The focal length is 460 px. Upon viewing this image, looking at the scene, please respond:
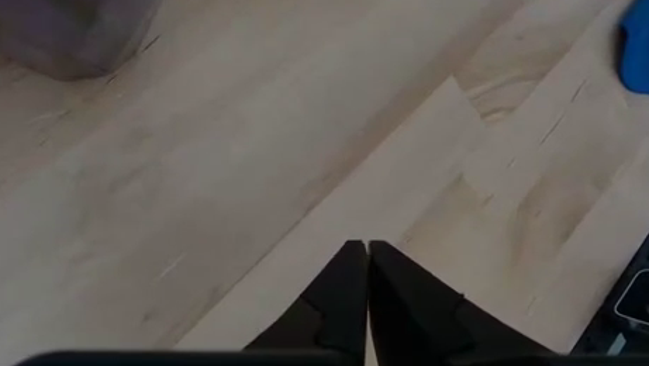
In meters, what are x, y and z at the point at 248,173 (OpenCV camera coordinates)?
(-0.037, -0.004, 0.222)

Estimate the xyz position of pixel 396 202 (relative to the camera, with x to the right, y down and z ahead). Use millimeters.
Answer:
(40, 11, 254)

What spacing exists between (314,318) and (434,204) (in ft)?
0.683

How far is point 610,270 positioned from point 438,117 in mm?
181

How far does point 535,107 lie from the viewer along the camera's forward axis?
0.980 ft

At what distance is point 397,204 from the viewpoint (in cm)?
25.5

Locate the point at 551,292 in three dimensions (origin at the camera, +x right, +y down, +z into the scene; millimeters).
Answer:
(150, 72, 300)

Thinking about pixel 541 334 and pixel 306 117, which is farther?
pixel 541 334

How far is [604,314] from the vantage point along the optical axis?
31.1 cm

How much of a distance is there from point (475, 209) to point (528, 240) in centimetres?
4.9

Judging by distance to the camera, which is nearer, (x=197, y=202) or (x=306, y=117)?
(x=197, y=202)

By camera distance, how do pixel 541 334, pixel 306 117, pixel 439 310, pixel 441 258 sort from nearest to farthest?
pixel 439 310 → pixel 306 117 → pixel 441 258 → pixel 541 334

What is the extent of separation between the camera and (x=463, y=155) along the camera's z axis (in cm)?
27.4

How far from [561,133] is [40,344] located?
319 millimetres

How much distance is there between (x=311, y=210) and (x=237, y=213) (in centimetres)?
3.8

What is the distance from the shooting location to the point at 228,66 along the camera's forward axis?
21.9 cm

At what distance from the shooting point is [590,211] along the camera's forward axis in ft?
1.042

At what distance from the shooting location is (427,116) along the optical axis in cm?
26.4

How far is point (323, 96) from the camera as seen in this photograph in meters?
0.238

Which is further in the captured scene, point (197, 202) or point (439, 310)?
point (197, 202)

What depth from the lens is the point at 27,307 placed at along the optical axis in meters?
0.185

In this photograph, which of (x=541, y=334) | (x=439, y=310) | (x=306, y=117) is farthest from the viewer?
(x=541, y=334)

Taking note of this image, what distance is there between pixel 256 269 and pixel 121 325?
0.210 feet
